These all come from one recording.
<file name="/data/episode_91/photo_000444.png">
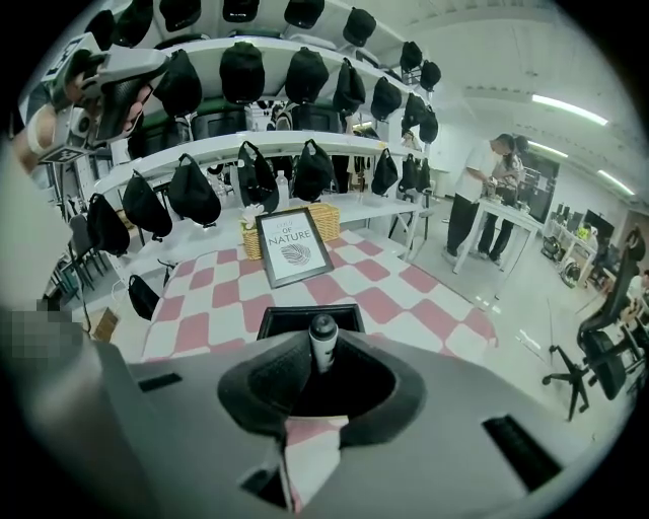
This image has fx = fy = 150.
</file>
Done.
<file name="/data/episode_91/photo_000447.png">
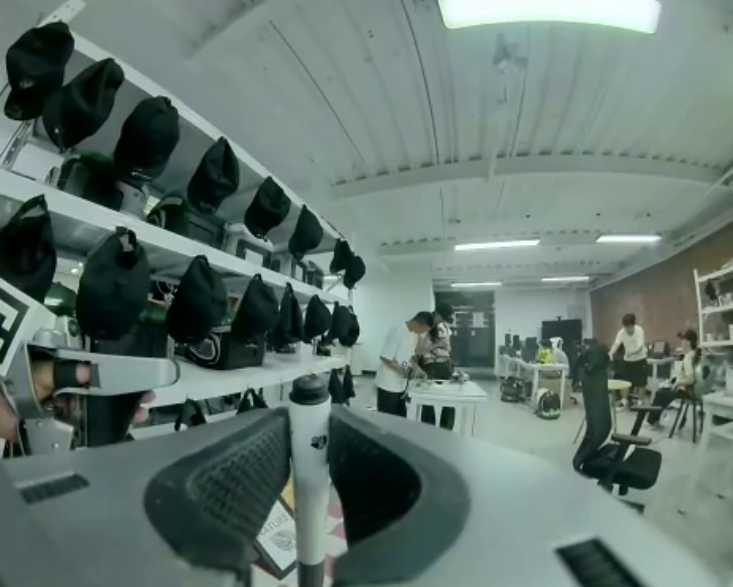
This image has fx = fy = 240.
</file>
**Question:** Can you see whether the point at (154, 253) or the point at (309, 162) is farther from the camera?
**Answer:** The point at (309, 162).

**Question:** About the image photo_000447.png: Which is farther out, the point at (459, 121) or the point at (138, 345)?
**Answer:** The point at (459, 121).

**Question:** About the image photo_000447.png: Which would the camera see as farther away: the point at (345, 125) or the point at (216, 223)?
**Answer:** The point at (345, 125).

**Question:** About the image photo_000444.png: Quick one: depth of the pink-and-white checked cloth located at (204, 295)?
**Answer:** 29.5 cm.

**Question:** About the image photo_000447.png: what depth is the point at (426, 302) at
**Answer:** 504.9 cm.

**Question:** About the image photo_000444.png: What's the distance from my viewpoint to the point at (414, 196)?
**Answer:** 117.6 cm.

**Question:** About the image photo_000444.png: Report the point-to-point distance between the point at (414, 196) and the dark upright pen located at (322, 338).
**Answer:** 147.1 cm.

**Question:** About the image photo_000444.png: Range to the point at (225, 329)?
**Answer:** 22.9 cm.

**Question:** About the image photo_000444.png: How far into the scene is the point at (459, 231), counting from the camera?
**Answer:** 130.7 cm.

